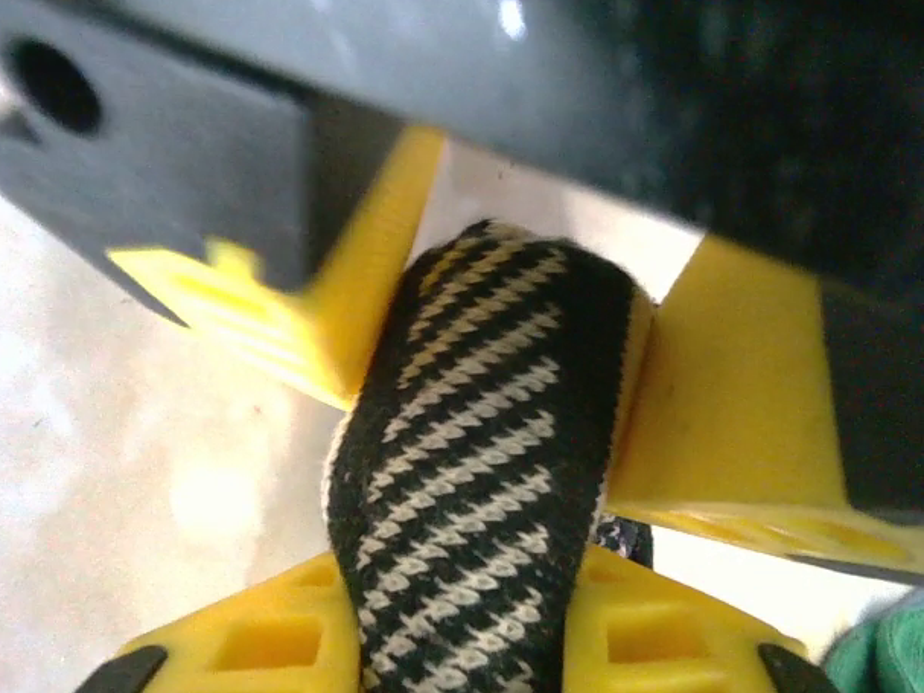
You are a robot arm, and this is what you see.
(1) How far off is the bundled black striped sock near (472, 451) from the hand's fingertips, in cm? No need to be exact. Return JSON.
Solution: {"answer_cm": 4}
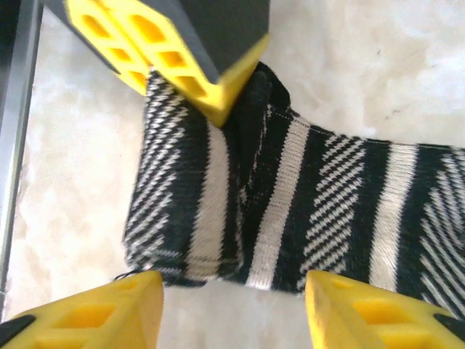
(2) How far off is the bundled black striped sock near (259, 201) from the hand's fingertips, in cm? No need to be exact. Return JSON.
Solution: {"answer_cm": 5}
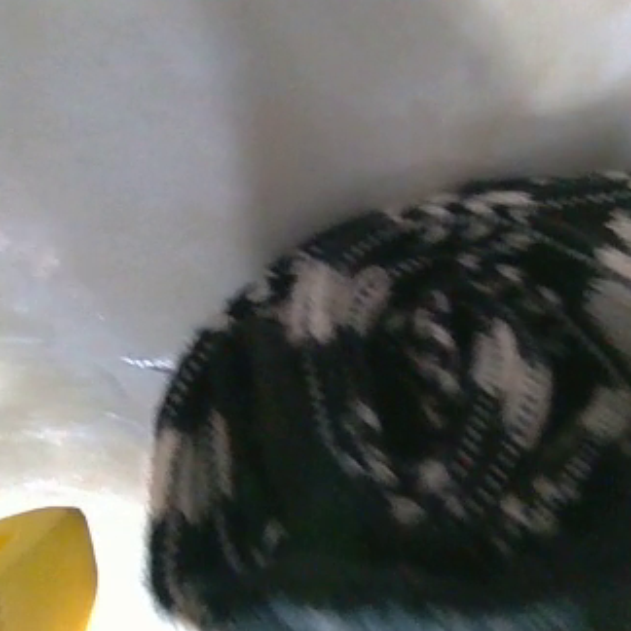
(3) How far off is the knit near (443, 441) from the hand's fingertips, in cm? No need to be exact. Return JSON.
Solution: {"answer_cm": 3}
